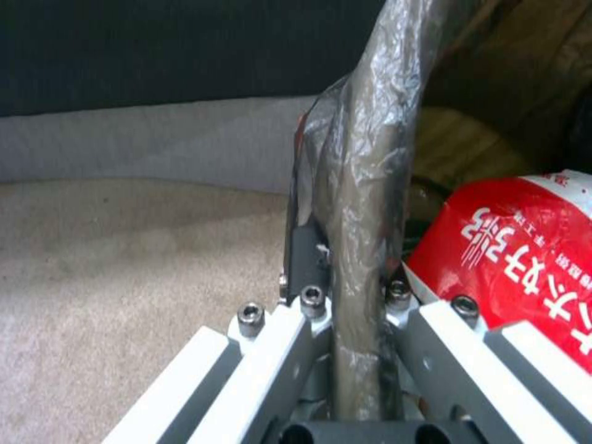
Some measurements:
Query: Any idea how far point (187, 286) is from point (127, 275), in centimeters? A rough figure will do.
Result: My estimate is 10 cm.
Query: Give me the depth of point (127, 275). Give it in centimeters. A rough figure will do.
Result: Estimated at 45 cm.
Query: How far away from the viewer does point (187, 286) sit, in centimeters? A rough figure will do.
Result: About 44 cm.
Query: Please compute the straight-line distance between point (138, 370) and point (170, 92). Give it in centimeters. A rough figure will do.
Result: The distance is about 28 cm.
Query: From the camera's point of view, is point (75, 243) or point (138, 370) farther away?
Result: The more distant is point (75, 243).
